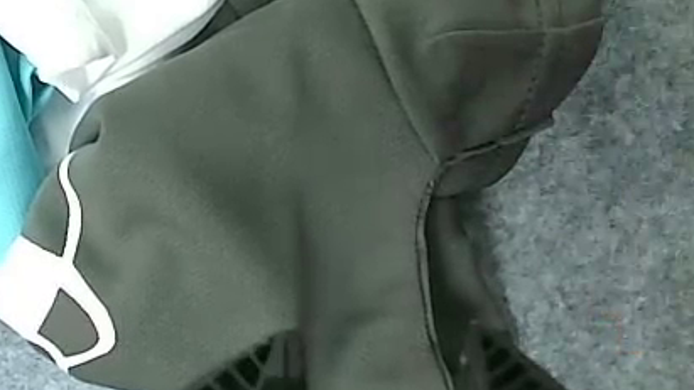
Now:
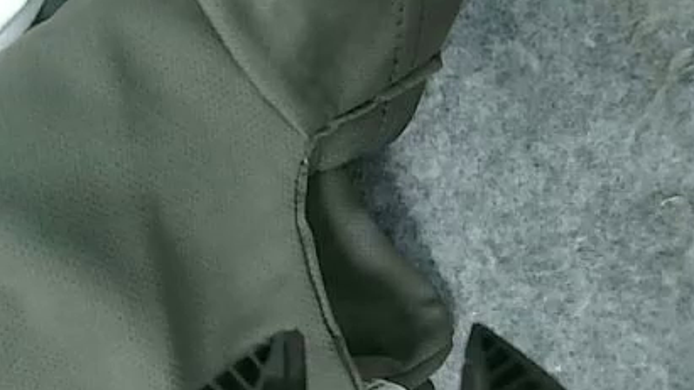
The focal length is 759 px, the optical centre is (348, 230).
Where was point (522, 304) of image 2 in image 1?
[580, 351]
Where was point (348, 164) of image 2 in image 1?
[457, 196]
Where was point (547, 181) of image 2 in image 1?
[620, 242]
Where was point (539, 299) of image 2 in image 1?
[596, 348]
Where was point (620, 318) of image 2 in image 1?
[667, 377]
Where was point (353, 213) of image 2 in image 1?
[454, 239]
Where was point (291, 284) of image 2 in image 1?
[402, 288]
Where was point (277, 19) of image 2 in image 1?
[434, 58]
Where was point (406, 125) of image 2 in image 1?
[506, 173]
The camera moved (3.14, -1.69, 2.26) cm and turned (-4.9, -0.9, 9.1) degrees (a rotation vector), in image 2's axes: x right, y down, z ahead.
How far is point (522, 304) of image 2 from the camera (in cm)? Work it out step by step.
Match in image 1: (580, 351)
Lens distortion: small
Corrected for the turn = (580, 351) rotated by (4.9, 0.9, -9.1) degrees = (602, 247)
Disparity in x = 602 - 522 = 80 px
Pixels from centre = 602 - 348 = 254 px
Depth = (focal length · move right - pixels from centre · move ahead) / disparity = (759 · 3.14 - 254 · 2.26) / 80 = (2383.26 - 574.04) / 80 = 1809.22 / 80 = 22.6 cm
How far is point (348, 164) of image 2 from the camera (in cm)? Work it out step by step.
Match in image 1: (457, 196)
Lens distortion: small
Corrected for the turn = (457, 196) rotated by (4.9, 0.9, -9.1) degrees = (458, 113)
Disparity in x = 458 - 348 = 110 px
Pixels from centre = 458 - 348 = 110 px
Depth = (focal length · move right - pixels from centre · move ahead) / disparity = (759 · 3.14 - 110 · 2.26) / 110 = (2383.26 - 248.6) / 110 = 2134.66 / 110 = 19.4 cm
